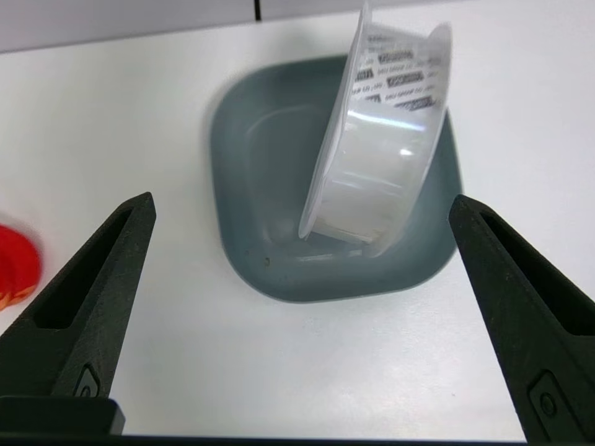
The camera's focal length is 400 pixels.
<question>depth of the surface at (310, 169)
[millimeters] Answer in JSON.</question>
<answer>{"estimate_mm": 254}</answer>
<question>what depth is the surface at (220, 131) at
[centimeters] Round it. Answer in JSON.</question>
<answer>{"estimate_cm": 24}</answer>
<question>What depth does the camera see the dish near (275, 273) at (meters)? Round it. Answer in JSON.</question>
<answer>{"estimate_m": 0.25}</answer>
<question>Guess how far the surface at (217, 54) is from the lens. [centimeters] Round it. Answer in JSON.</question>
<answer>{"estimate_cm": 26}</answer>
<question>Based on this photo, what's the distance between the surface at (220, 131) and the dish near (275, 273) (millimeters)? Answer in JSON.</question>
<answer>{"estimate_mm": 92}</answer>
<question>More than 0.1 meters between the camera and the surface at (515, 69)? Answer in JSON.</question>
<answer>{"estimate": true}</answer>
